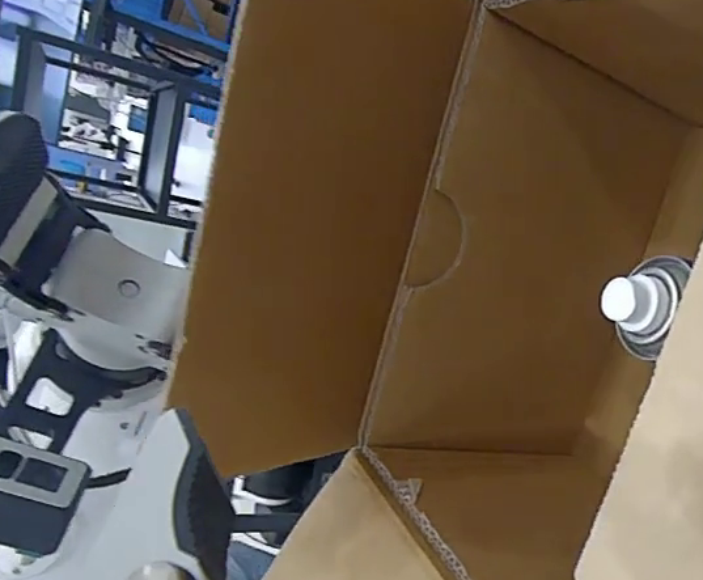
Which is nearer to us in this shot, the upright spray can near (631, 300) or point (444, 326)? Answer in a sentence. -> When the upright spray can near (631, 300) and point (444, 326) are compared by distance to the camera, the closer is the upright spray can near (631, 300).
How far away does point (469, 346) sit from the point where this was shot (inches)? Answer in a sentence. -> From the viewpoint of this photo, point (469, 346) is 13.3 in away.
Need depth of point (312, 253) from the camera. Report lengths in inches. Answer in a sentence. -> From where the picture was taken, point (312, 253) is about 11.9 in away.
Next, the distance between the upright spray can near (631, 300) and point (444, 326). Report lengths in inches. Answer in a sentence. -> Between the upright spray can near (631, 300) and point (444, 326), the distance is 5.0 in.
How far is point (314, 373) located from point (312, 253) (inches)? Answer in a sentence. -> In the real scene, point (314, 373) and point (312, 253) are separated by 2.4 in, point to point.
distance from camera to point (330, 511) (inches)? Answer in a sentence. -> Point (330, 511) has a depth from the camera of 12.5 in.
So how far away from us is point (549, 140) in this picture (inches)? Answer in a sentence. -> Along the camera's viewing axis, point (549, 140) is 12.6 in out.
